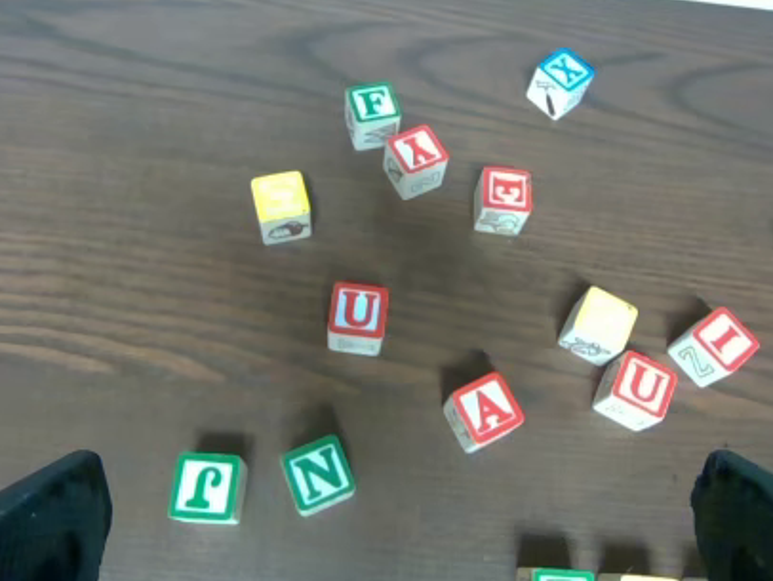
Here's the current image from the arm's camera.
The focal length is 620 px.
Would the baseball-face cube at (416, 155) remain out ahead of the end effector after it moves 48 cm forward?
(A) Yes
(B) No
(B) No
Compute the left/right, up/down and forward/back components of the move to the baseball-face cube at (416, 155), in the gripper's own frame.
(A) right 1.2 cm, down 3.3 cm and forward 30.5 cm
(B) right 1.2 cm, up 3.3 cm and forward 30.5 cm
(A) right 1.2 cm, down 3.3 cm and forward 30.5 cm
